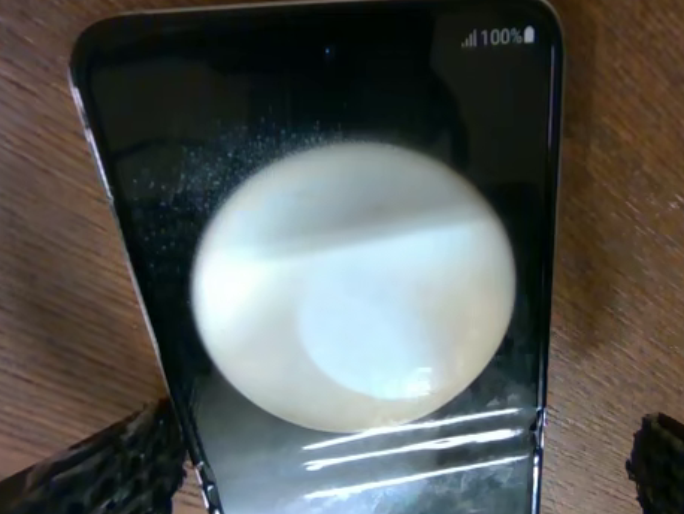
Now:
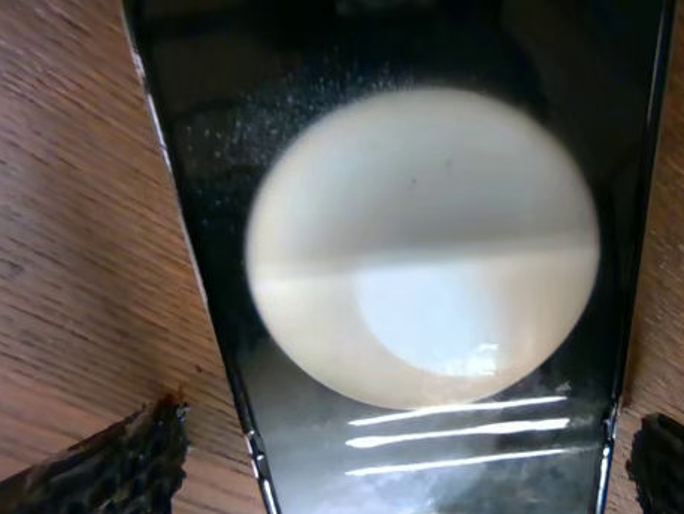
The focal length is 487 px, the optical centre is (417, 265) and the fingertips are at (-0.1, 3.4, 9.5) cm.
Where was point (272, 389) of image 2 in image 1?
[219, 421]
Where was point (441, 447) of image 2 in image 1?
[384, 466]
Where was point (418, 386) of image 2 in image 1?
[360, 409]
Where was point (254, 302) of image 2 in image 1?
[201, 338]
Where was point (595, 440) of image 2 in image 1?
[525, 449]
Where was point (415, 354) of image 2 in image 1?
[356, 380]
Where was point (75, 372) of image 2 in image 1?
[18, 416]
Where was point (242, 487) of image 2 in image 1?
out of view
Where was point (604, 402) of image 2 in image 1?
[531, 414]
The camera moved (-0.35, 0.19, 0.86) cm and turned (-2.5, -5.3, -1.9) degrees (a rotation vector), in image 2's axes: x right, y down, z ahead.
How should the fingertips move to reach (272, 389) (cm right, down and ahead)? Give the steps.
Match in image 1: (219, 421)
Lens distortion: small
Without the rotation = (219, 421) rotated by (2.5, 5.3, 1.9) degrees = (267, 388)
Shift in x = 267 − 272 = -5 px, too small to triangulate
Estimated depth ≈ 8.7 cm
Right of the camera = (x − centre x) × depth / focal length = (272 − 417) × 8.7 / 487 = -2.6 cm
Down from the camera = (y − centre y) × depth / focal length = (389 − 265) × 8.7 / 487 = 2.2 cm
From the fingertips = (right, down, depth) − fingertips = (-2.6, 2.2, 8.7) − (-0.1, 3.4, 9.5) = (-2.5, -1.2, -0.8) cm
Between the fingers? maybe
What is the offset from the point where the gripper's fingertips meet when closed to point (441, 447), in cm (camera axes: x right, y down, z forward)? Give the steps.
Match in image 1: (384, 466)
Lens distortion: small
Without the rotation = (384, 466) rotated by (2.5, 5.3, 1.9) degrees = (423, 441)
Shift in x = 423 − 441 = -18 px
Pixels from centre = 423 − 417 = 6 px
Depth = (focal length × move right − pixels from centre × move ahead) / shift = (487 × (-0.35) − 6 × 0.86) / (-18) = (-170.45 − 5.16) / (-18) = -175.61 / (-18) = 9.8 cm
Right of the camera = (x − centre x) × depth / focal length = (441 − 417) × 9.8 / 487 = 0.5 cm
Down from the camera = (y − centre y) × depth / focal length = (447 − 265) × 9.8 / 487 = 3.7 cm
From the fingertips = (right, down, depth) − fingertips = (0.5, 3.7, 9.8) − (-0.1, 3.4, 9.5) = (0.6, 0.3, 0.3) cm
Between the fingers? yes
